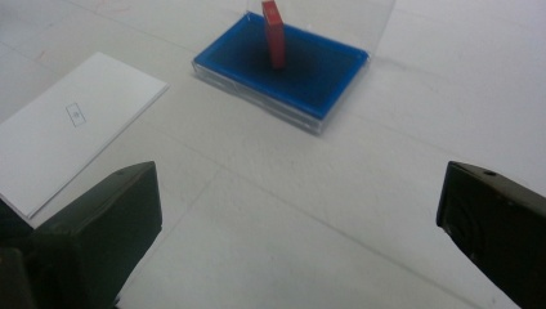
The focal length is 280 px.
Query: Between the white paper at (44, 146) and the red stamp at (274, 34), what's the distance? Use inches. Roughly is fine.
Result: 8
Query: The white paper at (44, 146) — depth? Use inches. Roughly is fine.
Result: 9
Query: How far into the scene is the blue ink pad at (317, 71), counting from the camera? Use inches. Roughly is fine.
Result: 9
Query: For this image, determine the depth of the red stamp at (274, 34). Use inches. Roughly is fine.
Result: 8
